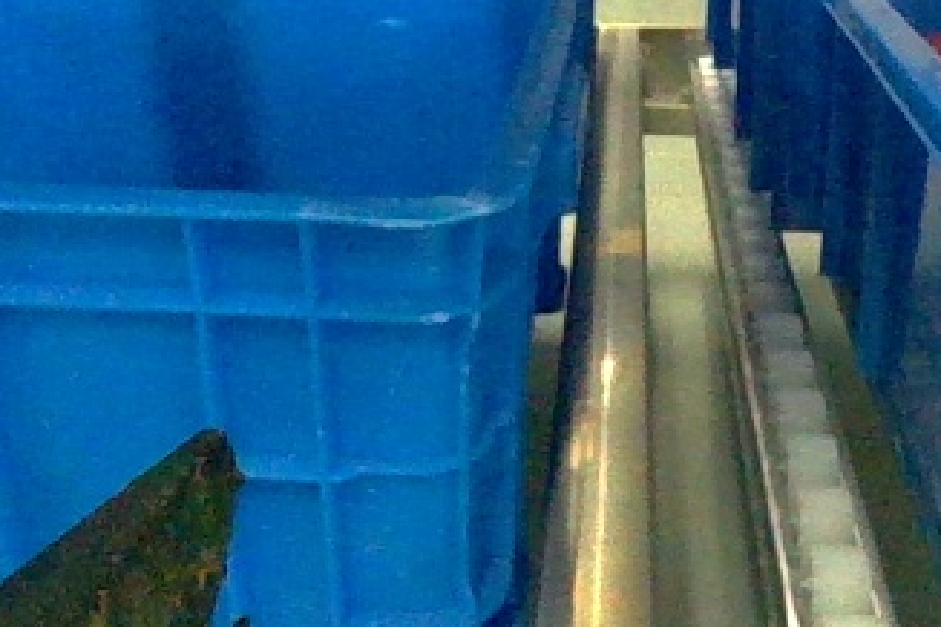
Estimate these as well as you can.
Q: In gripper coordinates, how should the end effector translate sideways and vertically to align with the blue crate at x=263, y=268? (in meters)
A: 0.09 m left / 0.08 m down
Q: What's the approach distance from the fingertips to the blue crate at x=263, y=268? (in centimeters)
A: About 16 cm
